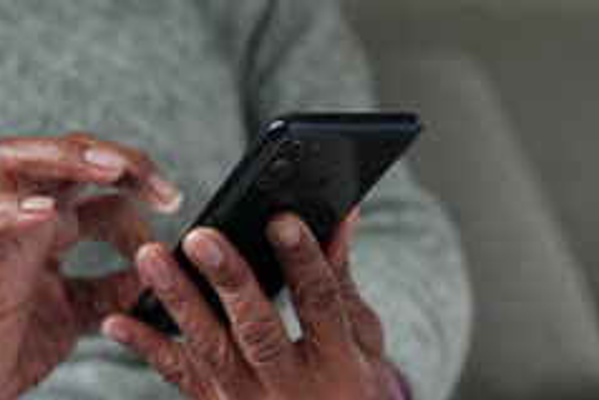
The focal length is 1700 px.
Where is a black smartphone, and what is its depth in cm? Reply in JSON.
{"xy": [293, 184], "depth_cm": 71.7}
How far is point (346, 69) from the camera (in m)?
0.978
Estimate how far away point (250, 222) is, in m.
0.735
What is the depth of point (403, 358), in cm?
83.4
